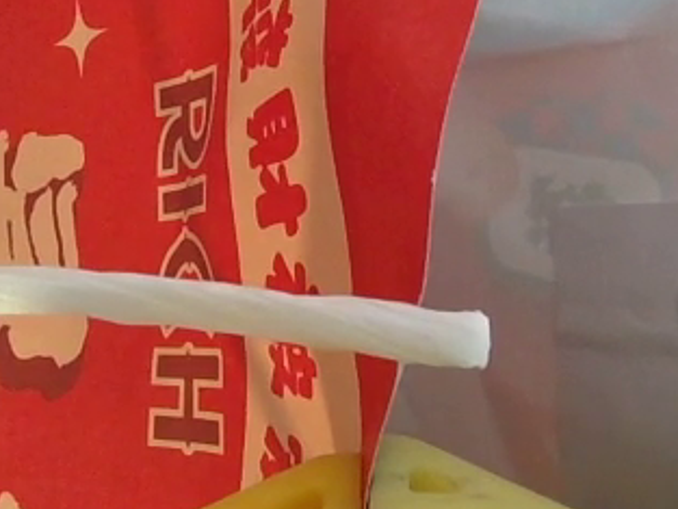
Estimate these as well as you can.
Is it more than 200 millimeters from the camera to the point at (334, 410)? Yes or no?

no

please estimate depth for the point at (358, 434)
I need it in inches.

3.6 inches, roughly.

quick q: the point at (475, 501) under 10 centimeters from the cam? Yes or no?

yes

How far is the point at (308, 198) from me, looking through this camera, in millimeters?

Depth: 107 millimeters.

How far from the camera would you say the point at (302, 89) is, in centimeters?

Roughly 11.0 centimeters from the viewpoint.

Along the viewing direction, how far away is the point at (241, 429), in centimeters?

Depth: 12.2 centimeters.

